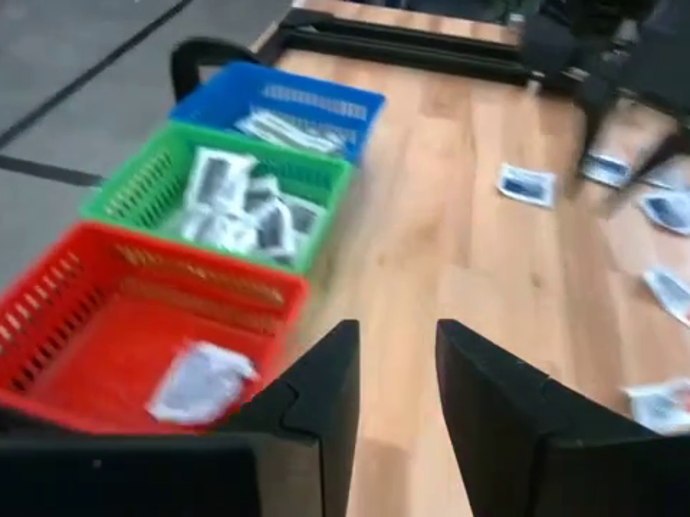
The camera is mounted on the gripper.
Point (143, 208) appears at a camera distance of 34.6 cm.
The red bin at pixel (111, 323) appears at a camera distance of 30.3 cm.
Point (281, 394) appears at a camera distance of 6.9 cm.
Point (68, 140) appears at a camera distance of 189.9 cm.
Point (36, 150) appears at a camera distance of 184.4 cm.
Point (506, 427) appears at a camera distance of 6.7 cm.
